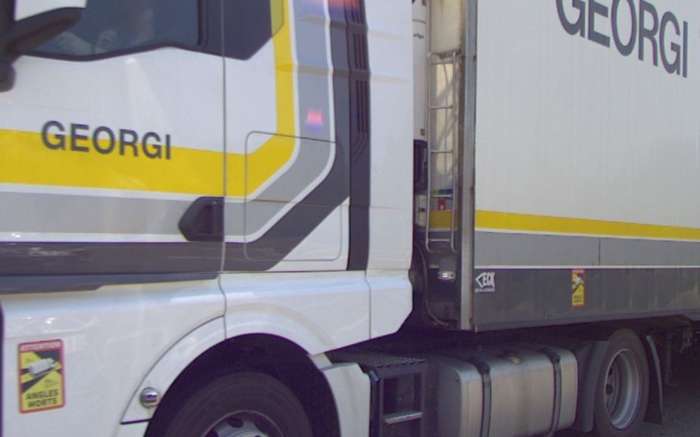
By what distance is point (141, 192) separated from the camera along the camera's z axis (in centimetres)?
302

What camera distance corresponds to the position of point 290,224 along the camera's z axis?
11.6 feet

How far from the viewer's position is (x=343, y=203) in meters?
3.76

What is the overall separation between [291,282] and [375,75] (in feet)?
3.76

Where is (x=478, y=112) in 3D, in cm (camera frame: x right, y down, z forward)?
(79, -64, 480)

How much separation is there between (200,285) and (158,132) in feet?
2.17

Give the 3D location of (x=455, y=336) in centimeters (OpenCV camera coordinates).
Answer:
(78, 85, 565)

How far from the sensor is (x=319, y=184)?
368 centimetres

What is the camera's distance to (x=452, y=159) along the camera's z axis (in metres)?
4.42

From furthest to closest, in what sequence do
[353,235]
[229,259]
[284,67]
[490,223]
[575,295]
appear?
[575,295]
[490,223]
[353,235]
[284,67]
[229,259]

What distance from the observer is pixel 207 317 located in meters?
3.20

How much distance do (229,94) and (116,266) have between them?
921mm

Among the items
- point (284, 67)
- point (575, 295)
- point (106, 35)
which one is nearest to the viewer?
point (106, 35)

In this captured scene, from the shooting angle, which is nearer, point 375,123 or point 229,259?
point 229,259

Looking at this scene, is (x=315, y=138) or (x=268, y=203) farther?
(x=315, y=138)

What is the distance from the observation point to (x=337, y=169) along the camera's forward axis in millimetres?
3761

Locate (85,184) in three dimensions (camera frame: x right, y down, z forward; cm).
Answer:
(-104, -13, 288)

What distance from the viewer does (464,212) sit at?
15.6 feet

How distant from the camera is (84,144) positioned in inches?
116

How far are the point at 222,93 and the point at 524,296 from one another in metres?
2.40

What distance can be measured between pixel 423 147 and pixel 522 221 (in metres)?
0.91

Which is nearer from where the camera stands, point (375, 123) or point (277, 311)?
point (277, 311)

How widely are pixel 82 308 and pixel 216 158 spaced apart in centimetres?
84
